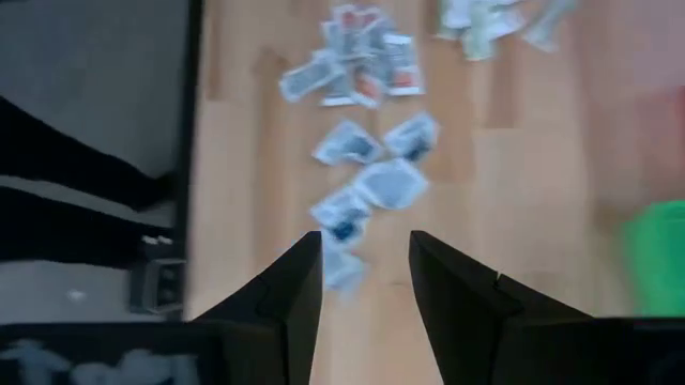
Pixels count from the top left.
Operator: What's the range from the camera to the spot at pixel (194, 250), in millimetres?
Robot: ~344 mm
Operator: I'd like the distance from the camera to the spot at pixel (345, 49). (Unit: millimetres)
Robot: ~339 mm
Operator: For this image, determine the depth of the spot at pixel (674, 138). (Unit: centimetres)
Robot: ~29.4 cm
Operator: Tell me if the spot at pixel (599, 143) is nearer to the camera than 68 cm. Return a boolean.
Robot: true
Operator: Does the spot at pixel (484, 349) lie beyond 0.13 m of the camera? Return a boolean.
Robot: false
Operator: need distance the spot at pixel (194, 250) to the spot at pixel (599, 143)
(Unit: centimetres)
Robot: ~38.9 cm
